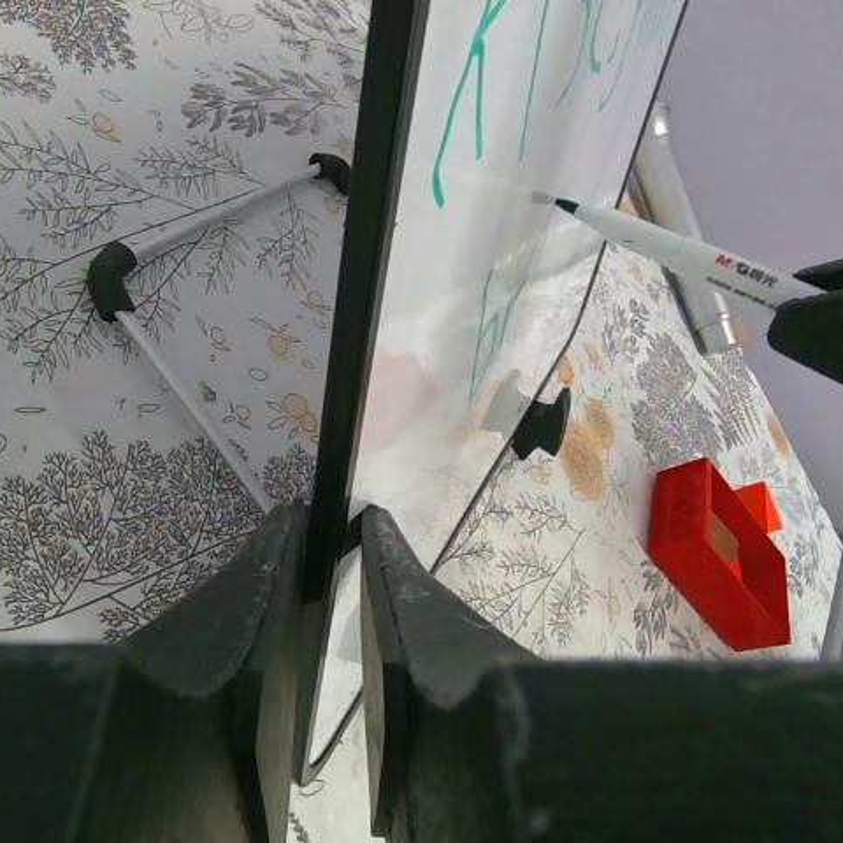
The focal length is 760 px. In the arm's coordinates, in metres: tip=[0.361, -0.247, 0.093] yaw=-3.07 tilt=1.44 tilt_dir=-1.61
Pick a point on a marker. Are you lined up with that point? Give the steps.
Marker: at (699, 262)
Where the gripper would land if it went straight down: (132, 614)
Gap right in the image: about 0.077 m
Gap up in the image: about 0.076 m
Image right, in the arm's axes = (cos(yaw), sin(yaw)) = (cos(-3.07), sin(-3.07)) = (-0.997, -0.072)
Image up, in the arm's axes = (-sin(yaw), cos(yaw)) = (0.072, -0.997)
Move = gap right * image right + gap up * image up = 0.077 * (-0.997, -0.072) + 0.076 * (0.072, -0.997) = (-0.071, -0.081) m
Goal = tip + move = (0.361, -0.247) + (-0.071, -0.081) = (0.290, -0.328) m
Length of the move = sqrt((-0.071)^2 + (-0.081)^2) = 0.108 m
Lined up (within 0.02 m)? 0.108 >= 0.02, so no
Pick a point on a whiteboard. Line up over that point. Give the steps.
Whiteboard: at (540, 71)
Where the gripper would land if it went straight down: (132, 614)
Gap right in the image: about -0.002 m
Gap up in the image: about 0.071 m
Image right, in the arm's axes = (cos(yaw), sin(yaw)) = (cos(-3.07), sin(-3.07)) = (-0.997, -0.072)
Image up, in the arm's axes = (-sin(yaw), cos(yaw)) = (0.072, -0.997)
Move = gap right * image right + gap up * image up = -0.002 * (-0.997, -0.072) + 0.071 * (0.072, -0.997) = (0.007, -0.071) m
Goal = tip + move = (0.361, -0.247) + (0.007, -0.071) = (0.368, -0.318) m
Length of the move = sqrt(0.007^2 + (-0.071)^2) = 0.071 m
Lined up already (within 0.02 m)? 0.071 >= 0.02, so no
